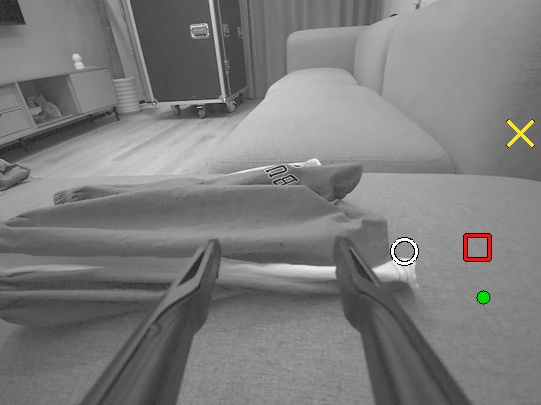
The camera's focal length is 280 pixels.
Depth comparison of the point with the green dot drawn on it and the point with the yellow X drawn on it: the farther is the point with the yellow X drawn on it.
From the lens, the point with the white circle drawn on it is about 9.6 inches away.
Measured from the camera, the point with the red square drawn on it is 9.7 inches away.
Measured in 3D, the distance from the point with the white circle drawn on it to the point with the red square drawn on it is 2.7 inches.
